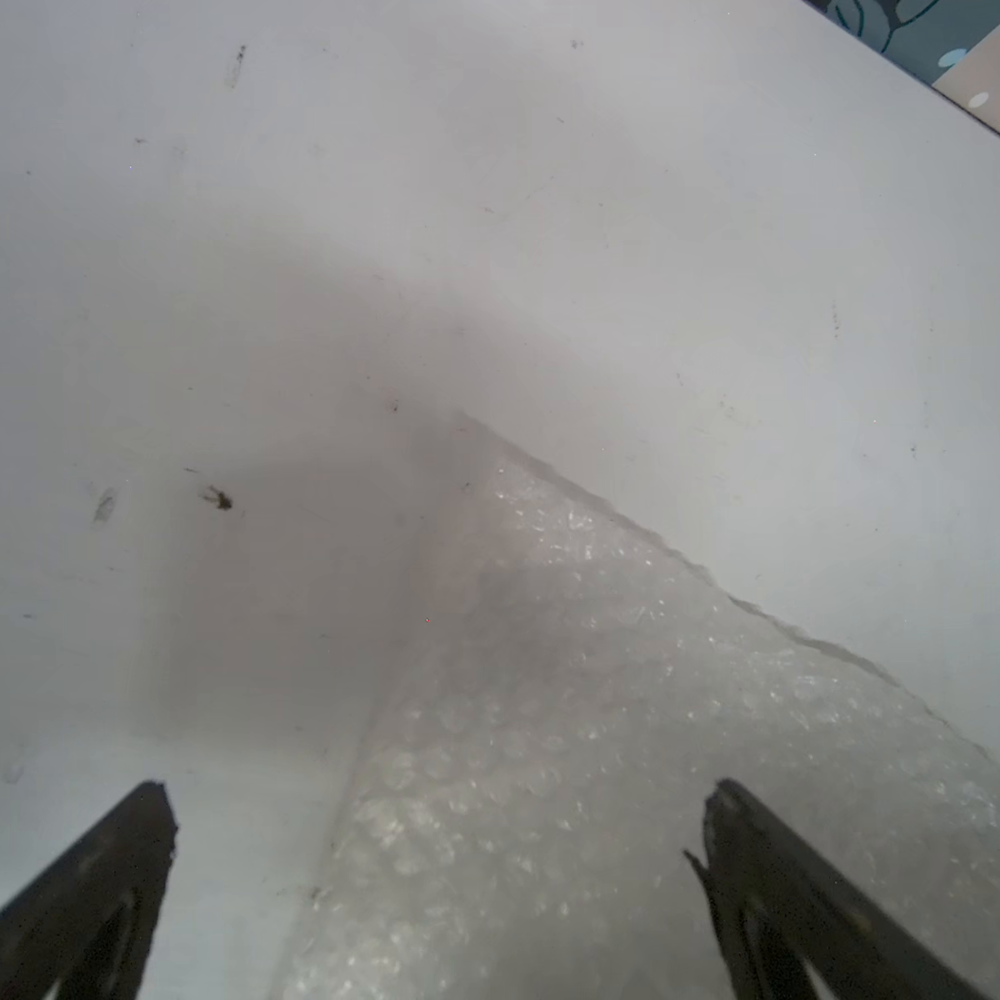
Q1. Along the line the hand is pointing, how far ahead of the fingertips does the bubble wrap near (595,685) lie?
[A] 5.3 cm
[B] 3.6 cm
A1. [A]

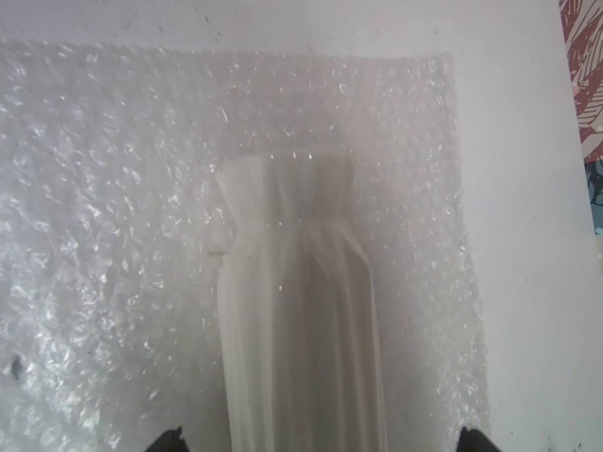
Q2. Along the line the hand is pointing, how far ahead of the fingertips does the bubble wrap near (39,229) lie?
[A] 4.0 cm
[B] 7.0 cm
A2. [A]

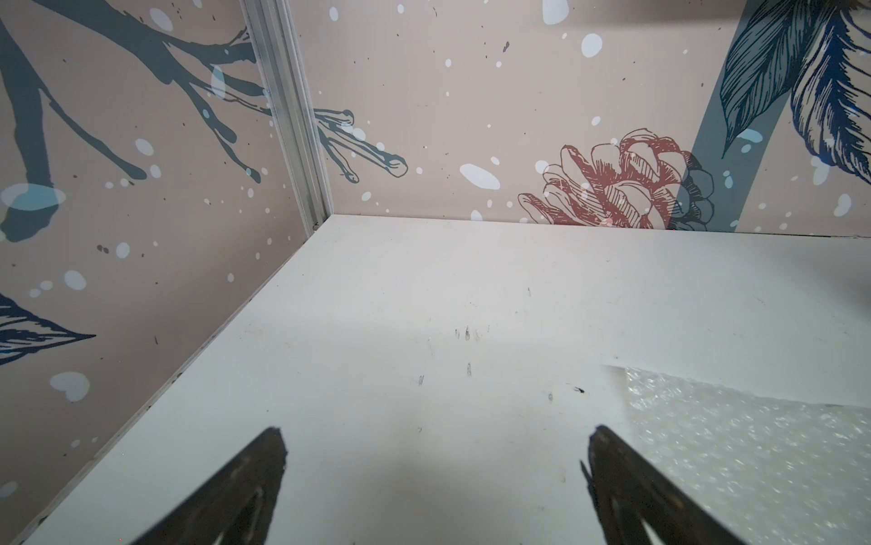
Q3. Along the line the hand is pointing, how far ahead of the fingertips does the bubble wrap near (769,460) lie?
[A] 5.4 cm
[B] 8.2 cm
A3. [A]

